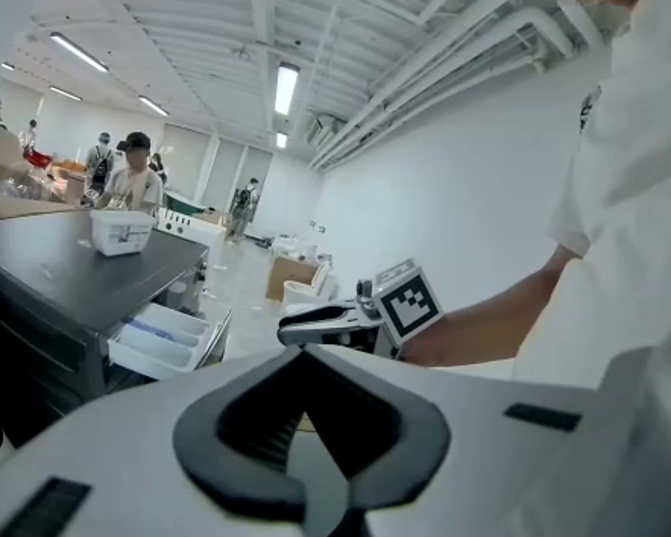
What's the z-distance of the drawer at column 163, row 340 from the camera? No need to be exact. roughly 0.3 m
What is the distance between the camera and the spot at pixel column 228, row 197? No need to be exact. roughly 4.1 m
